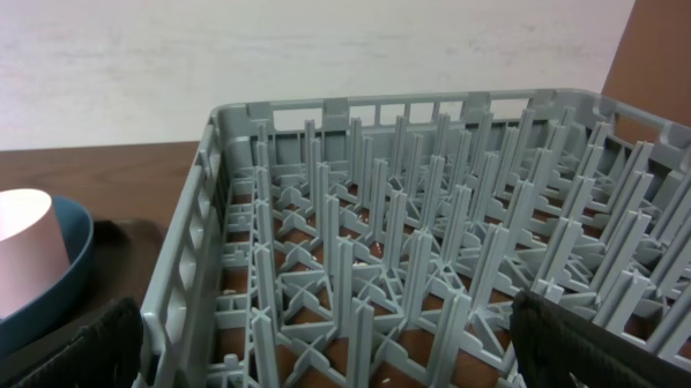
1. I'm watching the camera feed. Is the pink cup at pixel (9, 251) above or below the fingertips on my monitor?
above
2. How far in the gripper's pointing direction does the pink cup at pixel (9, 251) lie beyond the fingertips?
13.8 cm
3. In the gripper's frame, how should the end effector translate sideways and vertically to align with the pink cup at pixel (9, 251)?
20.9 cm left; 7.1 cm down
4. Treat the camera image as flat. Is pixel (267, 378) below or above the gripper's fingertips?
below
